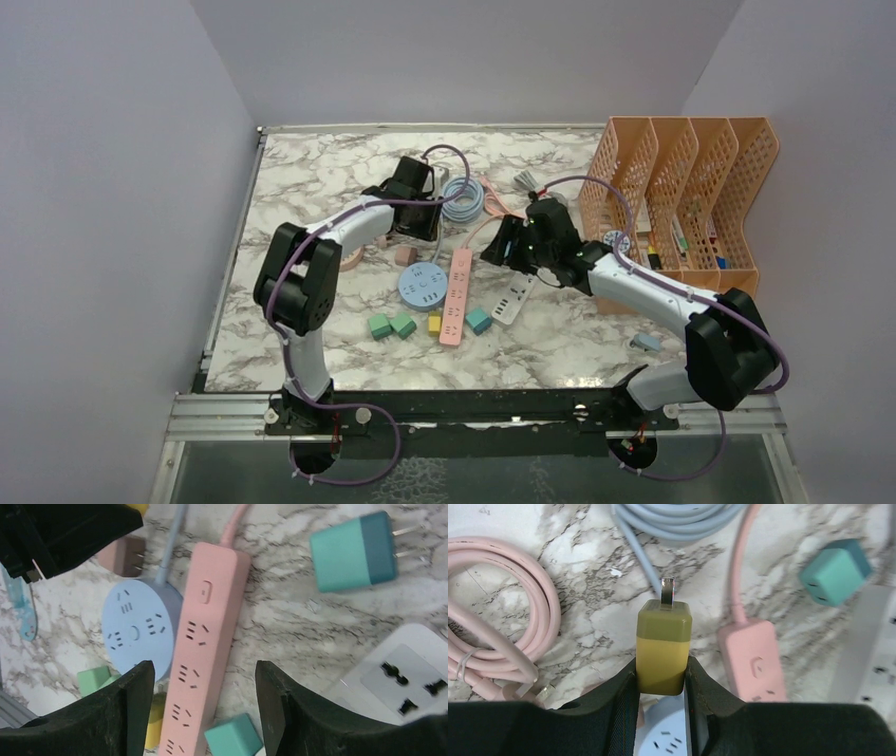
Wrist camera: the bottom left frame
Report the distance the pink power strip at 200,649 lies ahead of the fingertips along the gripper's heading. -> Ignoring sideways offset, the pink power strip at 200,649 is ahead of the fingertips along the tool axis by 65 mm.
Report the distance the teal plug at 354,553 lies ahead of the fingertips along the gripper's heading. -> Ignoring sideways offset, the teal plug at 354,553 is ahead of the fingertips along the tool axis by 63 mm.
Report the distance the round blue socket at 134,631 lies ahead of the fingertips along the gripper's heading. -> Ignoring sideways offset, the round blue socket at 134,631 is ahead of the fingertips along the tool axis by 104 mm.
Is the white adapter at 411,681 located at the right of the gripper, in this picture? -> yes
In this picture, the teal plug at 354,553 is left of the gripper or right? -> In this image, the teal plug at 354,553 sits on the gripper's right.
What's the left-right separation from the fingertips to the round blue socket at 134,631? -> Measured left/right from the fingertips, the round blue socket at 134,631 sits 77 mm left.
